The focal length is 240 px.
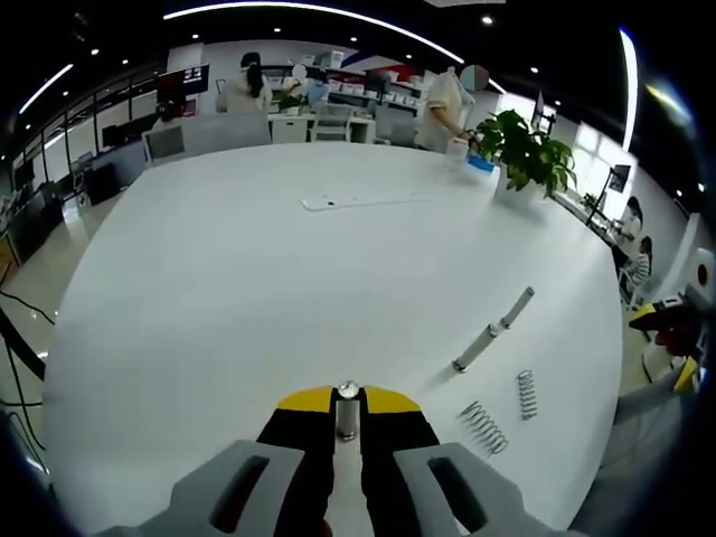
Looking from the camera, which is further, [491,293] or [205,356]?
[491,293]

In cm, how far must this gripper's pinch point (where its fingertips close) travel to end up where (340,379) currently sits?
6.6

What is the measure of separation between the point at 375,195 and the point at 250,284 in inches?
13.07

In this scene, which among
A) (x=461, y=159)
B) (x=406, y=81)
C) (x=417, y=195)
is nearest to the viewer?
(x=417, y=195)

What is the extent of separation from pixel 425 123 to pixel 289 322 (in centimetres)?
169.4

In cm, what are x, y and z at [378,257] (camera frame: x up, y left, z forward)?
(2.8, -3.4, 30.4)

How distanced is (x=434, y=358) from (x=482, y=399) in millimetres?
63

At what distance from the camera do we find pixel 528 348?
218 millimetres

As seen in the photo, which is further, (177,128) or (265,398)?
(177,128)

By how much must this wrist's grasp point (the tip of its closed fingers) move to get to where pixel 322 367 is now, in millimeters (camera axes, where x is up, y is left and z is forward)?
(-13, 28, 67)

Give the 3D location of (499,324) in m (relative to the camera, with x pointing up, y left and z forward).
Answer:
(-0.055, -0.177, 0.241)

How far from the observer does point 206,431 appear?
12.2 cm

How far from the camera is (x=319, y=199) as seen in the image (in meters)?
0.41

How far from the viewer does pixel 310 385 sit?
0.17 meters

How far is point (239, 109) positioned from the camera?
1555 millimetres

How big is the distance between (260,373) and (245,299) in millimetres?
84

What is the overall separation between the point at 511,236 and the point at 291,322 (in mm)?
507

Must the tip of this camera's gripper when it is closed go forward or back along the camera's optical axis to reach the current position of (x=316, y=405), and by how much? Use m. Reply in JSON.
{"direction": "back", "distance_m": 0.028}

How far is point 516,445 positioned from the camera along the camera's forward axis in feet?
0.43

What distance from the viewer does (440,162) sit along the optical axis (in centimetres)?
94.1

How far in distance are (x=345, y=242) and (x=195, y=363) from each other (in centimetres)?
23.7

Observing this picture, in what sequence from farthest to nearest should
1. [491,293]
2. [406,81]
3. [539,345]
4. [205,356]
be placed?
[406,81], [491,293], [539,345], [205,356]

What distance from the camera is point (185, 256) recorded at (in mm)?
255

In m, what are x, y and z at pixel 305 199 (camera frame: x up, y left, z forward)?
(0.145, 0.085, 0.409)

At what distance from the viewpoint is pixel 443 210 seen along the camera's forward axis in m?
0.47

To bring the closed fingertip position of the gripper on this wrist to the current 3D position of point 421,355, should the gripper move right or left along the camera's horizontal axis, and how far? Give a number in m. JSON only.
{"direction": "right", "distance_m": 0.059}

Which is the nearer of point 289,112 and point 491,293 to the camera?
point 491,293
